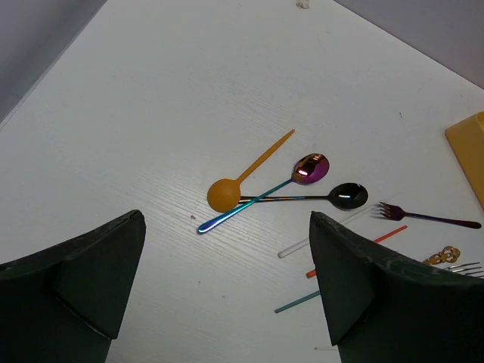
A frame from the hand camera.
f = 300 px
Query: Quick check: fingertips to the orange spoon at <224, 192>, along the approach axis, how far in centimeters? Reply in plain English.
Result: Something like 15.4 centimeters.
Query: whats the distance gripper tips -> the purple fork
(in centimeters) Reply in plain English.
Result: I'd put it at 38.7 centimeters.
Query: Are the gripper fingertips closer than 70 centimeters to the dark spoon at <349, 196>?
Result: yes
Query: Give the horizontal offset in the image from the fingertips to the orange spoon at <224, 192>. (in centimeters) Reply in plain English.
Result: For the orange spoon at <224, 192>: 1.1 centimeters to the left.
